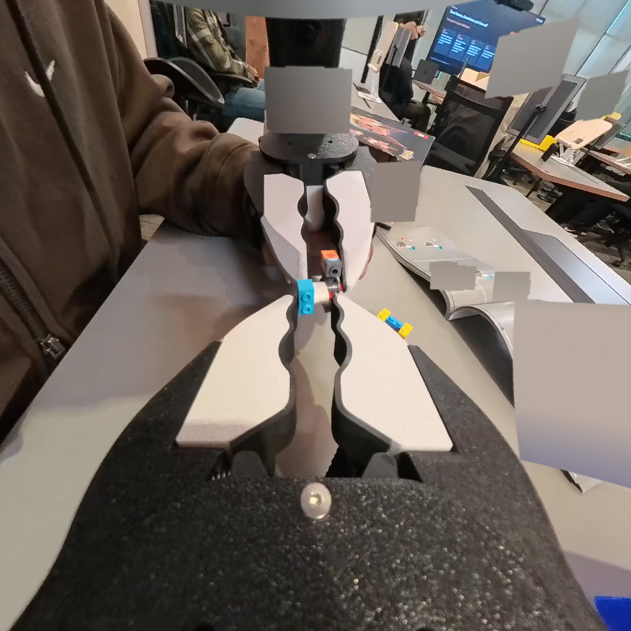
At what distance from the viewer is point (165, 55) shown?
2.312 meters

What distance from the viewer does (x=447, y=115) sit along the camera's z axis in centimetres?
194.3

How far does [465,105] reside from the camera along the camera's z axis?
1.782 metres

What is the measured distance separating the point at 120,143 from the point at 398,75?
4.188 m

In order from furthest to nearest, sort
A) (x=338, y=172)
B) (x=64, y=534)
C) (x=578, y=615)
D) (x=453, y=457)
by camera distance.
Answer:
(x=338, y=172), (x=64, y=534), (x=453, y=457), (x=578, y=615)

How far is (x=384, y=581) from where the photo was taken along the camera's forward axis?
0.041 meters

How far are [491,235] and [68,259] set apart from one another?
0.583 m

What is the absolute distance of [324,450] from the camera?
17.8 cm

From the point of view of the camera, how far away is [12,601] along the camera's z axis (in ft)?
0.362

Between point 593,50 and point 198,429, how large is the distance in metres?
8.755

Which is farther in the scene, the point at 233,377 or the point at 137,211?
the point at 137,211

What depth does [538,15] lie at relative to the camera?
4654mm

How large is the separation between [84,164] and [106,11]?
146 mm

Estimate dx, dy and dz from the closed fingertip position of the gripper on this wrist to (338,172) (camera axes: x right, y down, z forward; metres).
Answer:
(0.016, -0.091, 0.039)

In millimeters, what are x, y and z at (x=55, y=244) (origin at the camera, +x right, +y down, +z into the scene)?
(-164, -45, 167)

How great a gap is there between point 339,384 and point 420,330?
22.2 centimetres

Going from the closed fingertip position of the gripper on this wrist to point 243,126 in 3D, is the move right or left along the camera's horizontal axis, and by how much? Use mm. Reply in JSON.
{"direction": "left", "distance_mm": 156}

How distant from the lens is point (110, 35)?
0.217m

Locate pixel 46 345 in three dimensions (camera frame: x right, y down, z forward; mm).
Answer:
(-169, 19, 166)

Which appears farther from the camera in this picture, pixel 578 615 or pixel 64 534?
pixel 64 534

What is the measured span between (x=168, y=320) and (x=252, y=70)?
2205 millimetres

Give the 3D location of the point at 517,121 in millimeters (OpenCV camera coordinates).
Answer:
(1254, -1205, 1643)

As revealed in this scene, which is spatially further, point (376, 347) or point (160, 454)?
point (376, 347)

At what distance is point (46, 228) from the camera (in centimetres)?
15.9

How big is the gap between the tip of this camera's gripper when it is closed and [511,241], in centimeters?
51.2

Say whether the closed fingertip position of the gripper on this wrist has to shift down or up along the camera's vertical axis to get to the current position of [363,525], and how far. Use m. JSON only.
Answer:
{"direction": "down", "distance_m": 0.045}

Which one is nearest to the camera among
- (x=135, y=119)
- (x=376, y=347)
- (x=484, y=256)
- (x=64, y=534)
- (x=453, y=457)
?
(x=453, y=457)
